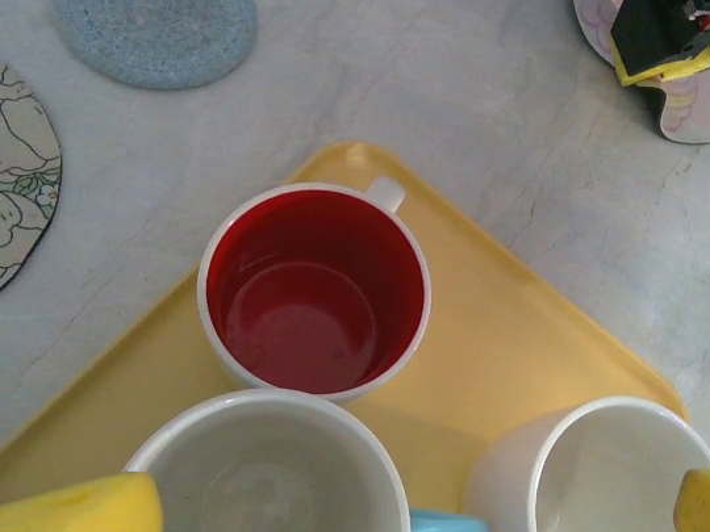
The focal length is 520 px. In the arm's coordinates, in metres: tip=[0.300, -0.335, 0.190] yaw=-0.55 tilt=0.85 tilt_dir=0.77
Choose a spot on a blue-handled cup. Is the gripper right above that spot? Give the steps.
Blue-handled cup: pixel (291, 523)
Going straight down, the gripper lands at: (330, 501)
Offset right in the image ≈ -0.013 m
Offset up in the image ≈ -0.009 m
Image right, in the arm's axes = (cos(yaw), sin(yaw)) = (cos(-0.55), sin(-0.55)) = (0.853, -0.523)
Image up, in the arm's axes = (-sin(yaw), cos(yaw)) = (0.523, 0.853)
Move = offset right × image right + offset up × image up = -0.013 × (0.853, -0.523) + (-0.009) × (0.523, 0.853) = (-0.016, -0.001) m
Goal = tip + move = (0.300, -0.335) + (-0.016, -0.001) = (0.284, -0.336) m
Distance to move = √((-0.016)² + (-0.001)²) = 0.016 m
Lined up (within 0.02 m)? 0.016 < 0.02, so yes
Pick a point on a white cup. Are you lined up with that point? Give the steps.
White cup: pixel (573, 493)
Going straight down, the gripper lands at: (330, 501)
Offset right in the image ≈ 0.126 m
Offset up in the image ≈ 0.003 m
Image right, in the arm's axes = (cos(yaw), sin(yaw)) = (cos(-0.55), sin(-0.55)) = (0.853, -0.523)
Image up, in the arm's axes = (-sin(yaw), cos(yaw)) = (0.523, 0.853)
Move = offset right × image right + offset up × image up = 0.126 × (0.853, -0.523) + 0.003 × (0.523, 0.853) = (0.109, -0.063) m
Goal = tip + move = (0.300, -0.335) + (0.109, -0.063) = (0.409, -0.398) m
Distance to move = √(0.109² + (-0.063)²) = 0.126 m
Lined up (within 0.02 m)? 0.126 ≥ 0.02, so no
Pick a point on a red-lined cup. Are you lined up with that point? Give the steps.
Red-lined cup: pixel (313, 289)
Going straight down, the gripper lands at: (330, 501)
Offset right in the image ≈ -0.011 m
Offset up in the image ≈ 0.101 m
Image right, in the arm's axes = (cos(yaw), sin(yaw)) = (cos(-0.55), sin(-0.55)) = (0.853, -0.523)
Image up, in the arm's axes = (-sin(yaw), cos(yaw)) = (0.523, 0.853)
Move = offset right × image right + offset up × image up = -0.011 × (0.853, -0.523) + 0.101 × (0.523, 0.853) = (0.043, 0.092) m
Goal = tip + move = (0.300, -0.335) + (0.043, 0.092) = (0.343, -0.243) m
Distance to move = √(0.043² + 0.092²) = 0.102 m
Lined up (within 0.02 m)? 0.102 ≥ 0.02, so no
